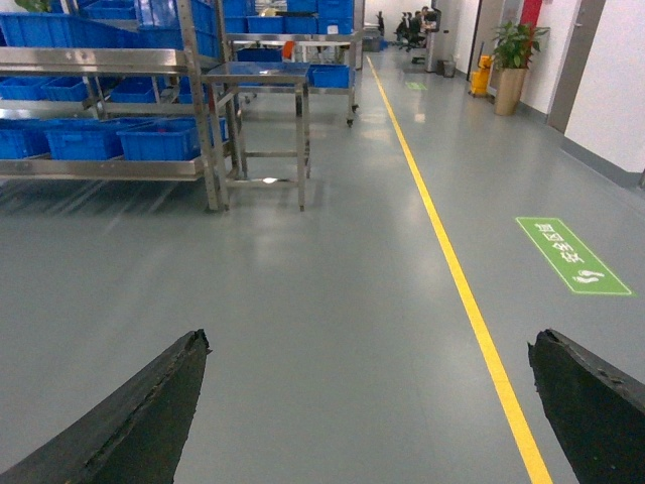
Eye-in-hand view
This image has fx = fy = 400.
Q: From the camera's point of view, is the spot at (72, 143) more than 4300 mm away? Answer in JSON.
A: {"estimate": false}
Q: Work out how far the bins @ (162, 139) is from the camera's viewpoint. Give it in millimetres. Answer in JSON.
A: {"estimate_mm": 2137}
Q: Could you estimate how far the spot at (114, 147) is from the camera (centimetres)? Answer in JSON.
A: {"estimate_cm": 226.4}
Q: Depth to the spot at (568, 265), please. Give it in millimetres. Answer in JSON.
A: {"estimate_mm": 1979}
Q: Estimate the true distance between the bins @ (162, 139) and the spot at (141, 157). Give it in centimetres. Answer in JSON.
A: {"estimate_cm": 16.6}
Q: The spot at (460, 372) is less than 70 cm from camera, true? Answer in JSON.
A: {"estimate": false}
